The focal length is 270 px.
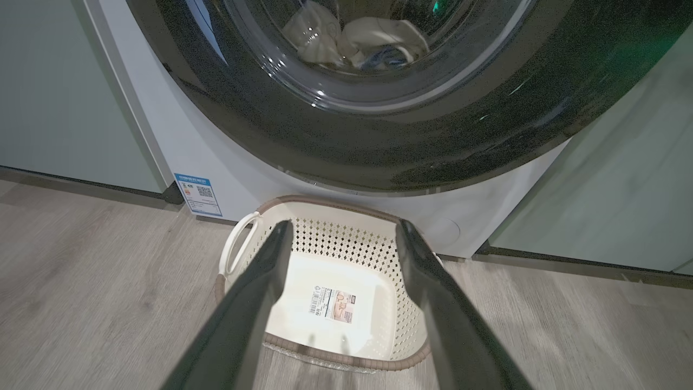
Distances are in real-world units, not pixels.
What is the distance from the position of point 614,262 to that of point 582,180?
0.964ft

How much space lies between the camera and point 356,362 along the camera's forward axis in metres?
0.292

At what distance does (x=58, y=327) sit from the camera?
42.5 cm

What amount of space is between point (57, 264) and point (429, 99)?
2.445 feet

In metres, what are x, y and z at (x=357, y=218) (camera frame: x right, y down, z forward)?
(0.020, 0.050, 0.465)

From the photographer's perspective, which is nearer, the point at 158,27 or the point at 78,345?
the point at 158,27

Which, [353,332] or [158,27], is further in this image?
[353,332]

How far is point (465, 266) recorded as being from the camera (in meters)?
0.574

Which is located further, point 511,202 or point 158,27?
point 511,202

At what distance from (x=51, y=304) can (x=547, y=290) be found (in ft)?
3.186

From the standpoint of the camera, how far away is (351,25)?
0.376 metres

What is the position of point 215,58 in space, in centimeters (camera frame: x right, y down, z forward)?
(-14.5, -14.8, 29.2)

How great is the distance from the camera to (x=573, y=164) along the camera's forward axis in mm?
354

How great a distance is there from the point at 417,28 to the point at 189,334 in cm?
60.0

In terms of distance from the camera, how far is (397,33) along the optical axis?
1.202ft

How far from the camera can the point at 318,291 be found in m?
0.496

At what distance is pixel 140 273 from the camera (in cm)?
50.8
